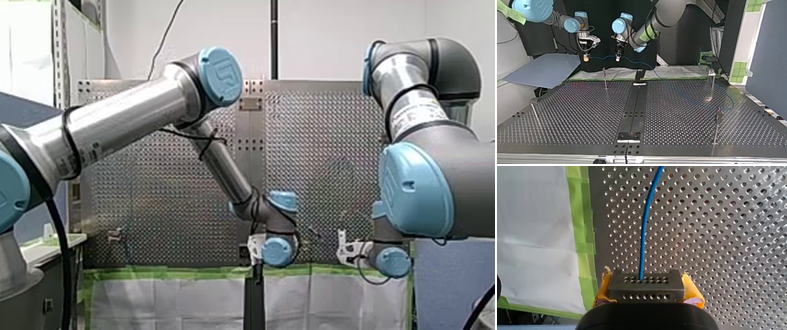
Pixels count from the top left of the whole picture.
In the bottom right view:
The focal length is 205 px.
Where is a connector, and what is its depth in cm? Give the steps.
Location: (646, 286)
Opposite edges: (609, 285), (682, 285)
Size in the image = 682 − 609 = 73 px
Physical size ≈ 4.1 cm
Depth = focal length × physical size ÷ size in the image = 205 × 4.1 ÷ 73 = 11.5 cm
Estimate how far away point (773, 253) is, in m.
0.360
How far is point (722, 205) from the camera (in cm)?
33.5
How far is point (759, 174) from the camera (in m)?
0.303
